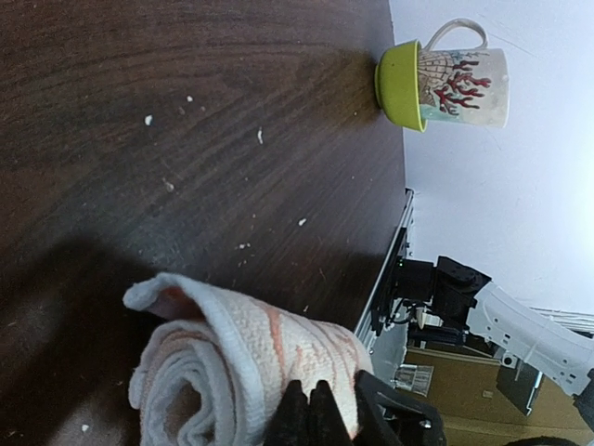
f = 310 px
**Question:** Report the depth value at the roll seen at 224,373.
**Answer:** 74 mm.

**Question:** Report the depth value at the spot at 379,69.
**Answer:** 312 mm.

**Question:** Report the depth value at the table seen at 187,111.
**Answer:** 108 mm.

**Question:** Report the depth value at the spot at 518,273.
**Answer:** 595 mm.

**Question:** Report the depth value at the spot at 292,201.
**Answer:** 188 mm.

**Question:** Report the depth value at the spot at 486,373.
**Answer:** 2285 mm.

